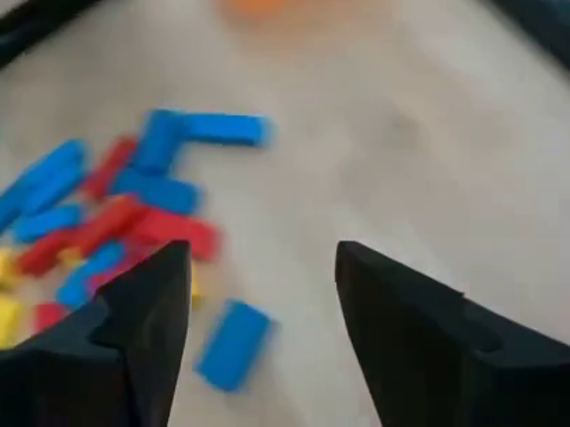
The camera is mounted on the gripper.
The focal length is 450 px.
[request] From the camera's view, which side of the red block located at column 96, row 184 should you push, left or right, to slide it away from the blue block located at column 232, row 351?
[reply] right
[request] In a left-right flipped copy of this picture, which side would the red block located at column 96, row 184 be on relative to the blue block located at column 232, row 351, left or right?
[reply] right
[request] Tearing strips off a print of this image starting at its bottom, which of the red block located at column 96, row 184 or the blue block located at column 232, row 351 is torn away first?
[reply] the blue block
